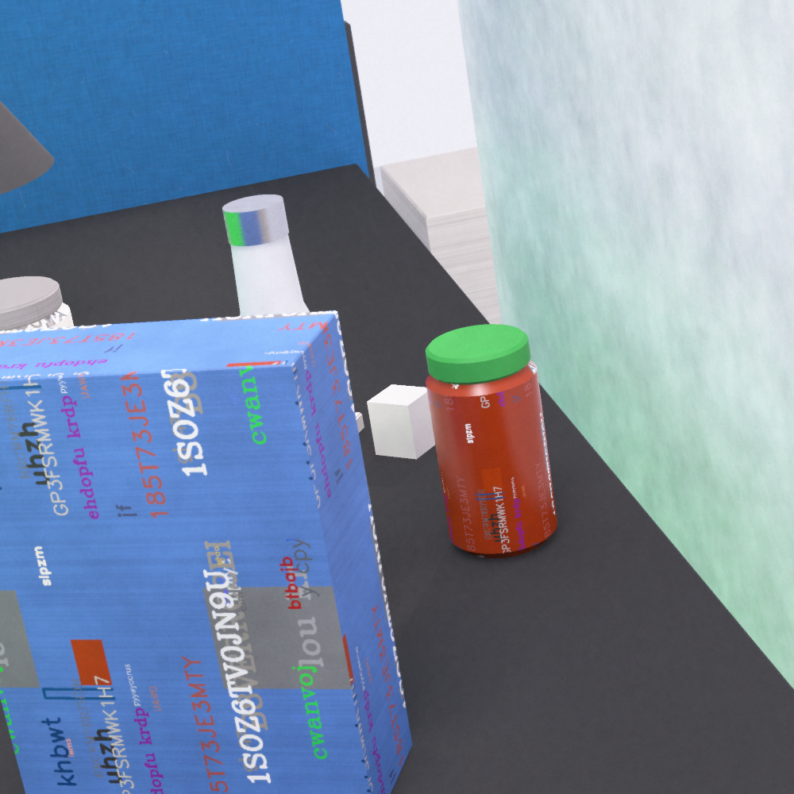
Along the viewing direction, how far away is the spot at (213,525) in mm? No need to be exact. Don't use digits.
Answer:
Seven hundred thirty-seven millimetres.
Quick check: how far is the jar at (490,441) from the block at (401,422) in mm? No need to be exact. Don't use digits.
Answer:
One hundred eighty-two millimetres.
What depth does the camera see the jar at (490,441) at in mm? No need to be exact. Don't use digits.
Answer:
Nine hundred sixty-four millimetres.
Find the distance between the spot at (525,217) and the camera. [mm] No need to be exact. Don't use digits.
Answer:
One thousand eight hundred three millimetres.
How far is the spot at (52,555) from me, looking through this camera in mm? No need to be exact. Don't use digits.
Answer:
Seven hundred sixty-four millimetres.
